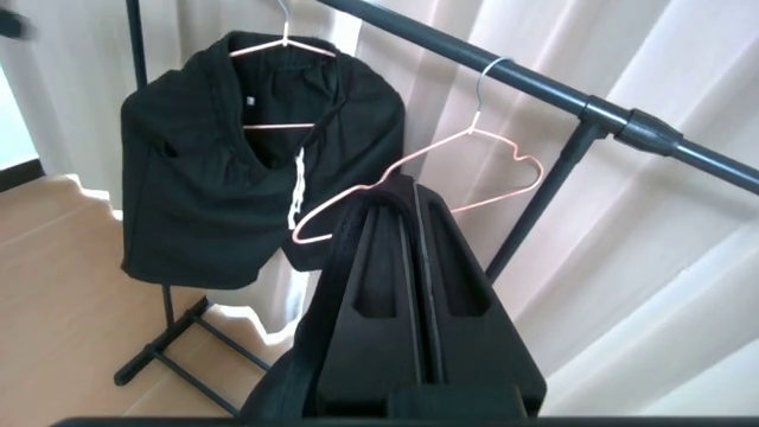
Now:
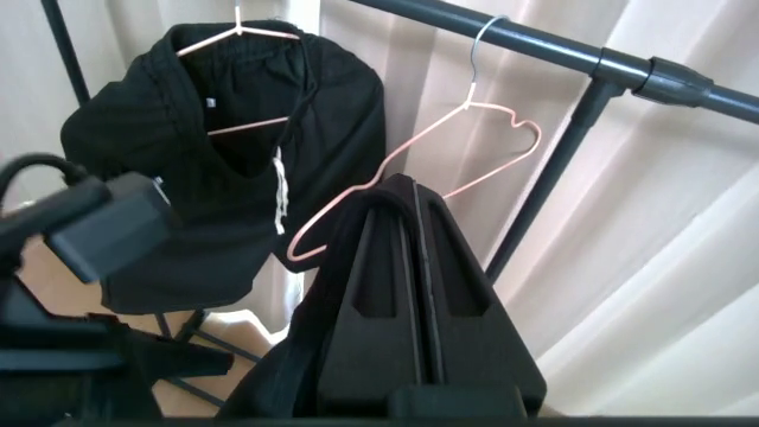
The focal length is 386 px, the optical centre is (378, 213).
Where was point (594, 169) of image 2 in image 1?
[593, 213]
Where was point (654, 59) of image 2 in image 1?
[633, 110]
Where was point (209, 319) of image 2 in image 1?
[211, 310]
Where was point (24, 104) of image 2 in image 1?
[86, 85]
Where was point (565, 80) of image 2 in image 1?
[567, 124]
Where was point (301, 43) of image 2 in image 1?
[337, 60]
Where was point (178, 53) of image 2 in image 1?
[231, 54]
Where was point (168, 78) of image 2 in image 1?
[219, 74]
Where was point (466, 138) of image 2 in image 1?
[476, 167]
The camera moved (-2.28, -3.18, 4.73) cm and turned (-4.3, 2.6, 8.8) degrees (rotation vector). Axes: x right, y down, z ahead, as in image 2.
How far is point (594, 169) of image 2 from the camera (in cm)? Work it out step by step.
In image 1: (593, 213)
Lens distortion: small
Corrected for the turn = (593, 213) rotated by (4.3, -2.6, -8.8) degrees = (567, 153)
Parallax in x = 567 - 594 = -27 px
Pixels from centre = 567 - 378 = 189 px
Depth = (focal length · move right - pixels from centre · move ahead) / parallax = (386 · (-2.28) - 189 · 4.73) / (-27) = (-880.08 - 893.97) / (-27) = -1774.05 / (-27) = 65.7 cm
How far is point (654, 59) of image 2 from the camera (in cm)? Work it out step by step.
In image 1: (633, 110)
Lens distortion: small
Corrected for the turn = (633, 110) rotated by (4.3, -2.6, -8.8) degrees = (594, 45)
Parallax in x = 594 - 654 = -60 px
Pixels from centre = 594 - 378 = 216 px
Depth = (focal length · move right - pixels from centre · move ahead) / parallax = (386 · (-2.28) - 216 · 4.73) / (-60) = (-880.08 - 1021.68) / (-60) = -1901.76 / (-60) = 31.7 cm
